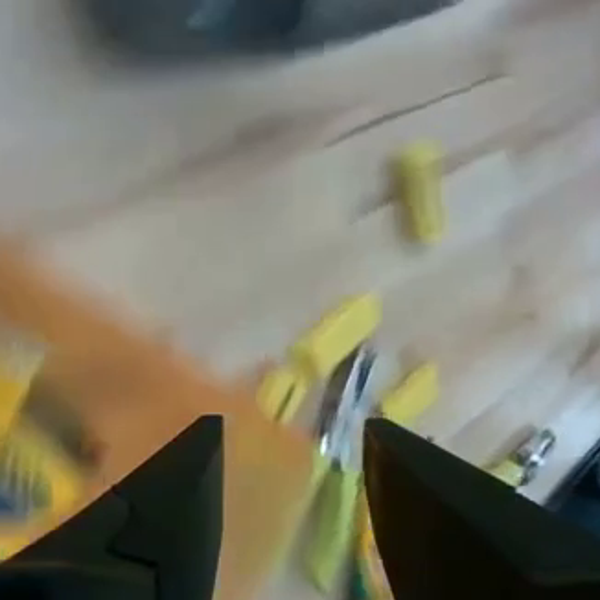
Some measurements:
remaining end effector advance to the yellow eraser at x=343, y=330: 0.205 meters.
hand lateral shift for the yellow eraser at x=343, y=330: 0.044 meters right.
